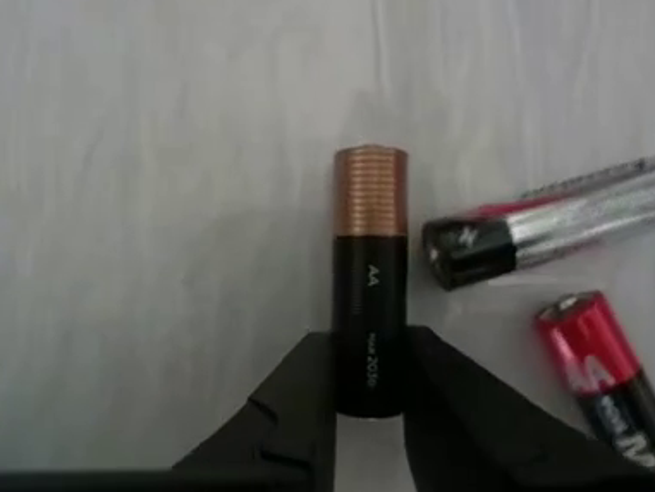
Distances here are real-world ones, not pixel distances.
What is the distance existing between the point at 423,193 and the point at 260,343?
44 mm

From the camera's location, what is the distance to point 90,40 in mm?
109

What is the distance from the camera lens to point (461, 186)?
0.114 metres

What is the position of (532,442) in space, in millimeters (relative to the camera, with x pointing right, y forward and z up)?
(23, 63, -22)

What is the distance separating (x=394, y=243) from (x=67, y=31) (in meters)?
0.076

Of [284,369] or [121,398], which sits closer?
[284,369]

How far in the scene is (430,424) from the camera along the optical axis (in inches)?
3.23

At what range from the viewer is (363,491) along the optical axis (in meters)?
0.108

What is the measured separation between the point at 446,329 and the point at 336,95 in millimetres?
52

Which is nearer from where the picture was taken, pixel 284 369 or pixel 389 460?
pixel 284 369

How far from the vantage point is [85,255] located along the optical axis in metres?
0.106

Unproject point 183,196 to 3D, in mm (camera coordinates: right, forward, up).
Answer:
(-28, 109, 10)

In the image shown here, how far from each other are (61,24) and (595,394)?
4.87 inches

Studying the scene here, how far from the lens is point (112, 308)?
0.347 ft

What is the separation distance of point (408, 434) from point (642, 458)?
0.145 ft

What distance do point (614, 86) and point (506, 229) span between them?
0.046 metres

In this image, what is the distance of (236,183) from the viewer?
0.360 ft

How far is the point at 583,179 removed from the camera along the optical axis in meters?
0.113

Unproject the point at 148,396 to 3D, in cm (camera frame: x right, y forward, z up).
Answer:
(-3.4, 10.5, -2.9)

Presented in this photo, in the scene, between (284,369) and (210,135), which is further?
(210,135)

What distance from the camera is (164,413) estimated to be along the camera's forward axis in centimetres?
10.6
